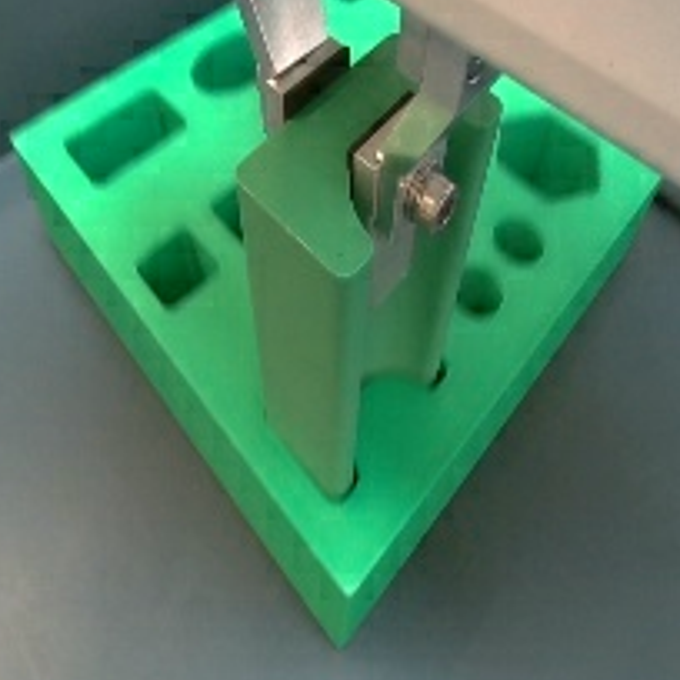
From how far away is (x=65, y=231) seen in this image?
23.9cm

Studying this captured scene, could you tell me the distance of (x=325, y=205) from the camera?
112 millimetres

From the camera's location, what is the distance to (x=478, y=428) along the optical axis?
18.8 cm

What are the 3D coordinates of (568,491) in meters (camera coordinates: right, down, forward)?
(0.100, 0.050, 0.233)

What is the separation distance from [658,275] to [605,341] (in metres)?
0.056

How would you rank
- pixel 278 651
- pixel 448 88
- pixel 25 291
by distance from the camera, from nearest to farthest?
pixel 448 88 < pixel 278 651 < pixel 25 291

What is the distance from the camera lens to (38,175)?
0.233 metres

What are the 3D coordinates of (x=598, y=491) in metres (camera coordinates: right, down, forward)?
(0.114, 0.050, 0.234)

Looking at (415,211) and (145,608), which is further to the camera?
(145,608)

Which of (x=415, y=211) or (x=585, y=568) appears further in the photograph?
(x=585, y=568)

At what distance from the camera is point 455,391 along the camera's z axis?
192mm

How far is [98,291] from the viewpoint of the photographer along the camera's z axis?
0.240 meters

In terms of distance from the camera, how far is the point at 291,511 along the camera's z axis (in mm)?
167

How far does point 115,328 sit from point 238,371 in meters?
0.096

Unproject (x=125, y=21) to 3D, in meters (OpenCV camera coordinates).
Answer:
(-0.142, -0.158, 0.338)

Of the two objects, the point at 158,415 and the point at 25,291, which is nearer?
the point at 158,415

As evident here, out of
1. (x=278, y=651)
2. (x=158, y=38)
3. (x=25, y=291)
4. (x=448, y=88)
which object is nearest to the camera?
(x=448, y=88)

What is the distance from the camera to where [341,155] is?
0.386ft

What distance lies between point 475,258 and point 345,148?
121 millimetres

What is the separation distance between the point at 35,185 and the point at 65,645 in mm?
160

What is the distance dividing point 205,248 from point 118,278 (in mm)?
36

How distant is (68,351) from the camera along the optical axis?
0.249 m

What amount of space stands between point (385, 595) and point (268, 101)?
0.147m
